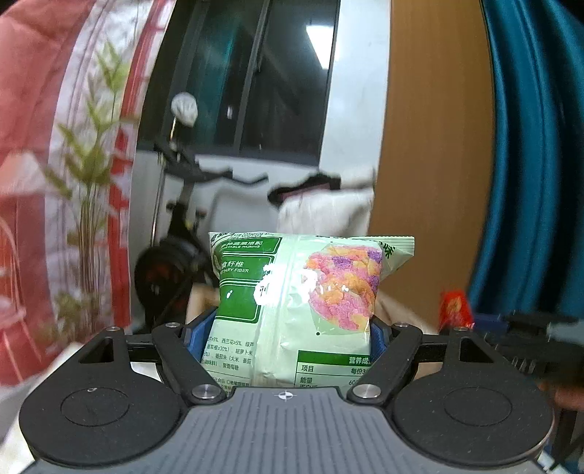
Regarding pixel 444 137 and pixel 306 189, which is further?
pixel 306 189

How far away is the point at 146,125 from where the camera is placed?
57.12 inches

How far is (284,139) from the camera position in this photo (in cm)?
145.4

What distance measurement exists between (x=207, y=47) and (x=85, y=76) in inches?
50.65

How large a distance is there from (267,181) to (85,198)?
85.6 cm

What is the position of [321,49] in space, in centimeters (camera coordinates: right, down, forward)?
(19.6, -117.4, 130.2)

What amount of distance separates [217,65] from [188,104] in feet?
1.250

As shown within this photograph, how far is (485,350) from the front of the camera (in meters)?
0.070

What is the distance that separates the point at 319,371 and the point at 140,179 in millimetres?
1595

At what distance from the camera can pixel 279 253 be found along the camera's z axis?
5.36 inches

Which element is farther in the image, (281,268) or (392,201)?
(392,201)

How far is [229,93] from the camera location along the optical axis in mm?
1525

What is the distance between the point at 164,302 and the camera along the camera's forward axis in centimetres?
127.0

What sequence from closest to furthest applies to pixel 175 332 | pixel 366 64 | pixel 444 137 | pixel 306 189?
pixel 175 332 < pixel 444 137 < pixel 306 189 < pixel 366 64

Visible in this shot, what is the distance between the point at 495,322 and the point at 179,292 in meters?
1.265

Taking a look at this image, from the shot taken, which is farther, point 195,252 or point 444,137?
point 195,252

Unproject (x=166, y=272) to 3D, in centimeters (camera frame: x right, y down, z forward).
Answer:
(-59.8, 12.8, 123.9)

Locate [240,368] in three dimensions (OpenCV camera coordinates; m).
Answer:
(-0.020, 0.052, 0.107)

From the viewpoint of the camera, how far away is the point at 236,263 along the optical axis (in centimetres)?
13.6

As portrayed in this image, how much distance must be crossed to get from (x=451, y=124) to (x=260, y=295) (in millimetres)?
714

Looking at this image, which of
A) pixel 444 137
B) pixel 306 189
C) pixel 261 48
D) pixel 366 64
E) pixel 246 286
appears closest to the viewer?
pixel 246 286

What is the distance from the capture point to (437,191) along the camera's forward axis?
2.014ft

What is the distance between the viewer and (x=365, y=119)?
117.0 cm
